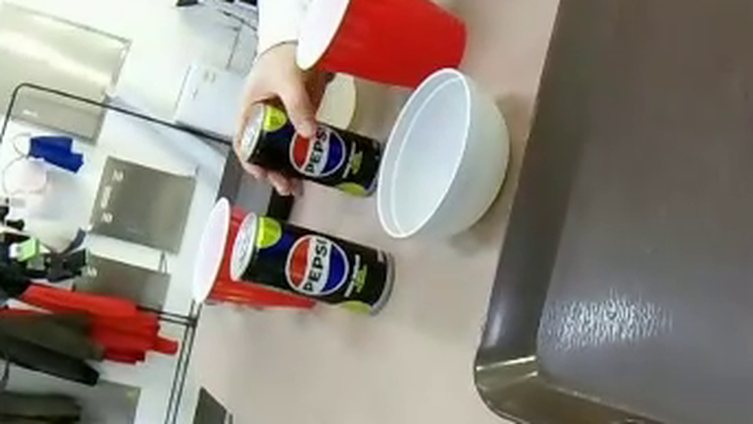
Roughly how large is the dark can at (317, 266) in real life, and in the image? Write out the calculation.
Physical size ≈ 12.0 cm
Edge pixels: (236, 244), (388, 285)
Apparent size = √((388 - 236)² + (285 - 244)²) = 157 px
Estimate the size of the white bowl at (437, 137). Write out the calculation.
Physical size ≈ 9.5 cm
Edge pixels: (416, 234), (475, 87)
Apparent size = √((475 - 416)² + (234 - 87)²) = 158 px
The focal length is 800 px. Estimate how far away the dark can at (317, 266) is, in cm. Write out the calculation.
Depth = focal length × physical size / apparent size = 800 × 12.0 / 157 = 61.1 cm
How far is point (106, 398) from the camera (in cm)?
425.0
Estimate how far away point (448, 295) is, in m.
0.529
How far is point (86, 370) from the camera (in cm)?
409.7
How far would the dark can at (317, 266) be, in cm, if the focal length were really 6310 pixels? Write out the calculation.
Depth = focal length × physical size / apparent size = 6310 × 12.0 / 157 = 482.3 cm
